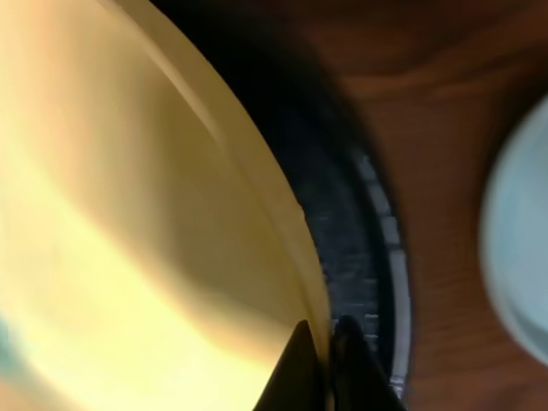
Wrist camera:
Before approaching the yellow plate at (56, 220), how far must I move horizontally and vertically to be lined up? Give it in centimeters. Round it.
Answer: 8 cm to the left, 1 cm up.
Tell me whether the jaws would still fall short of the yellow plate at (56, 220) once pushed 2 cm along their axis. Return a boolean.
Answer: True
